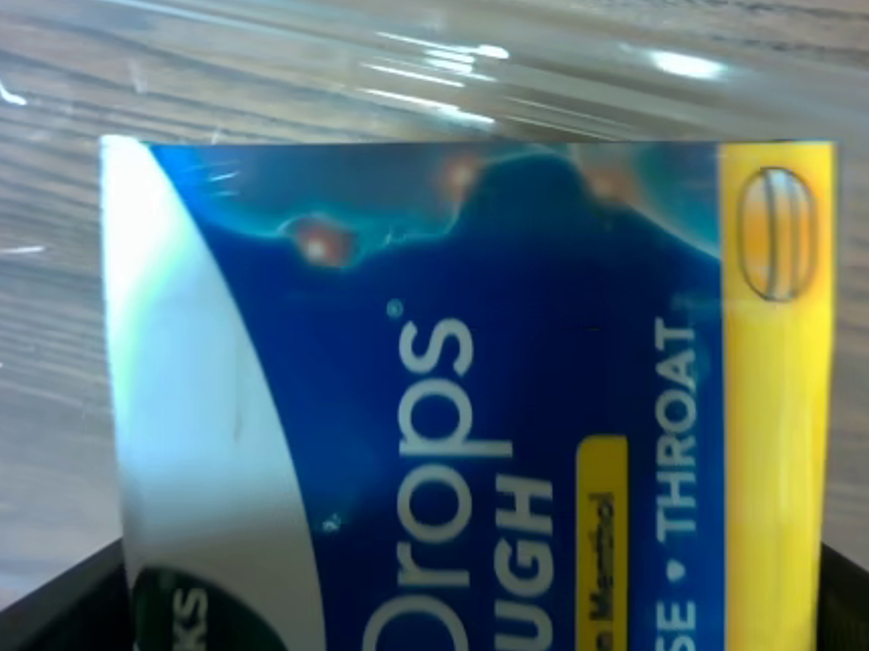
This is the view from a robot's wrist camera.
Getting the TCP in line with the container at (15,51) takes 5 inches to the left and 2 inches up.
